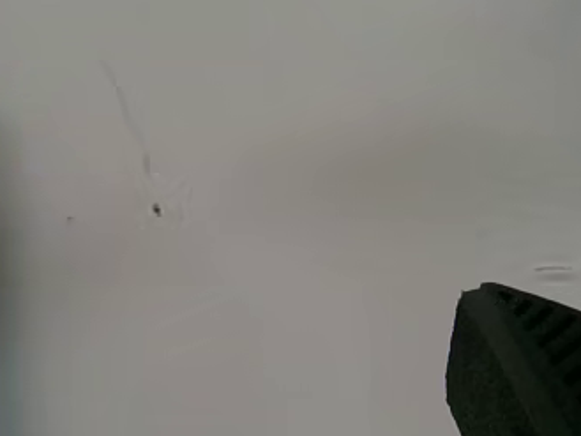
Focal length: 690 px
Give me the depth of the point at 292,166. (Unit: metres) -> 0.463 metres
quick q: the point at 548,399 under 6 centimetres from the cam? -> Nope
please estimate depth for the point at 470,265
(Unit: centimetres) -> 43.8 centimetres
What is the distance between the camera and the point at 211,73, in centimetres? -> 49.3 centimetres
